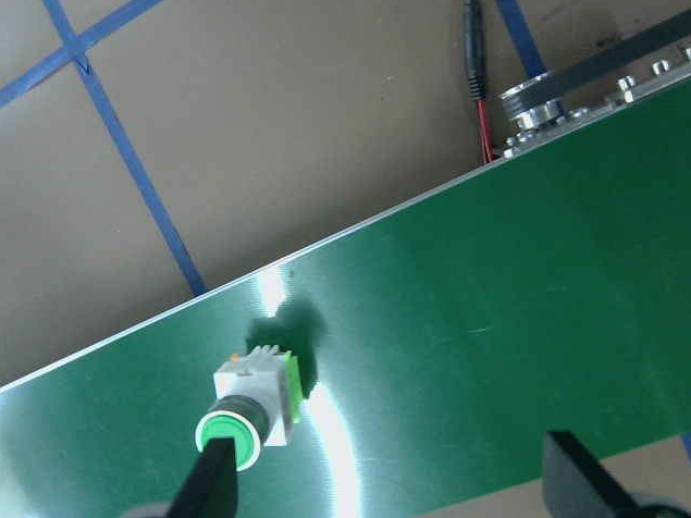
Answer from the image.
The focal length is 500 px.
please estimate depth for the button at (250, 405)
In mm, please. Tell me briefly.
Somewhere near 227 mm.
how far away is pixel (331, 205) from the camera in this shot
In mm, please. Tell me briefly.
Approximately 309 mm.
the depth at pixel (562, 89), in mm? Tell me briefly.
Approximately 232 mm.
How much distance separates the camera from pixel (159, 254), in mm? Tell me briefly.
Around 335 mm.
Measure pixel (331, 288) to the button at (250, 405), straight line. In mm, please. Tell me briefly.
They're about 66 mm apart.
